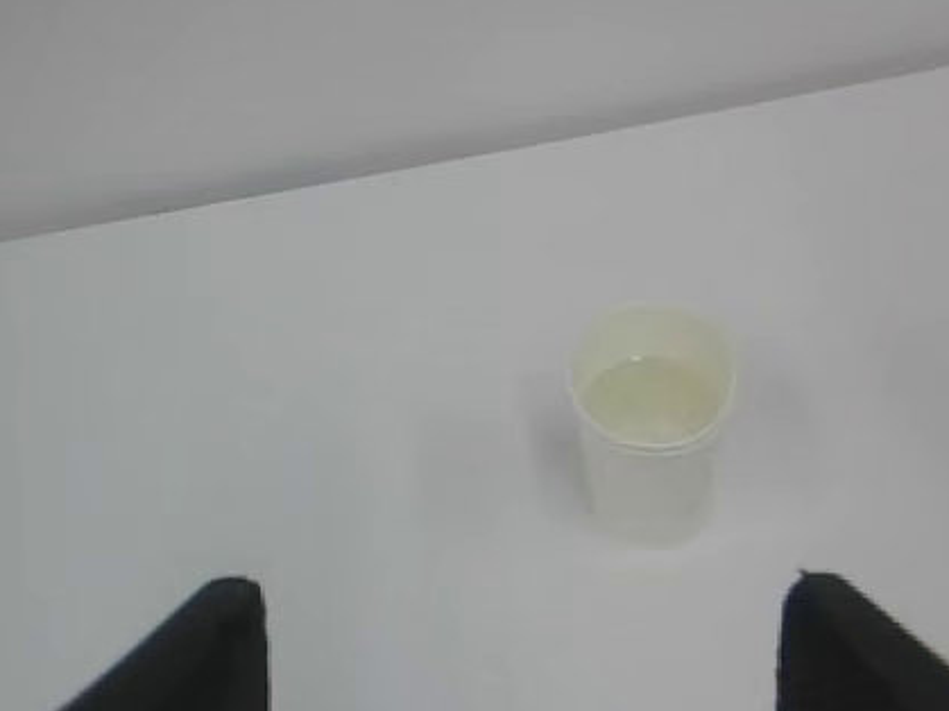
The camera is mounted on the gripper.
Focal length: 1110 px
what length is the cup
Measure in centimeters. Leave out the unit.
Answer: 10
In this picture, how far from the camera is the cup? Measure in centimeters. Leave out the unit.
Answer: 47
